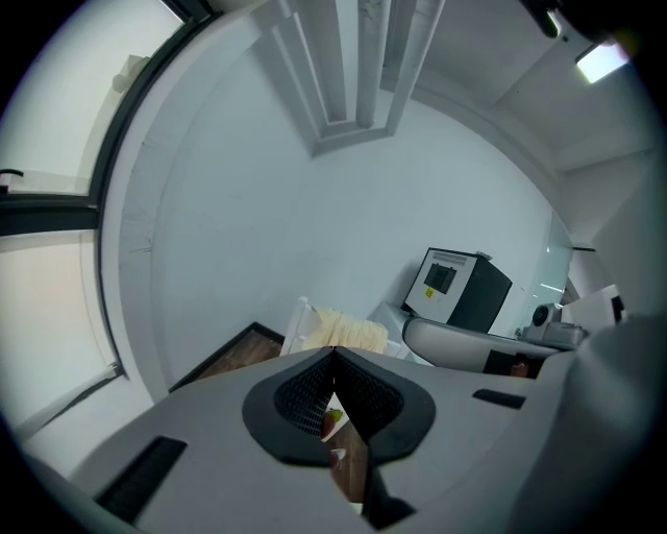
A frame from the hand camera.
How far does the camera sit from point (444, 235)? -> 104.4 centimeters from the camera.
Order point (325, 295) and point (461, 333) by distance to the camera: which is closest? -> point (461, 333)
Would you say point (258, 318) lies more than 75 centimeters from where the camera is? -> yep
Tell me how far into the scene point (343, 358) sits, measured from the camera. -> Point (343, 358) sits about 9.2 centimeters away.
How far does the camera sit from point (266, 284)? -> That's 125.2 centimeters.
Depth to point (279, 209), please. -> The camera is 99.5 centimeters from point (279, 209).
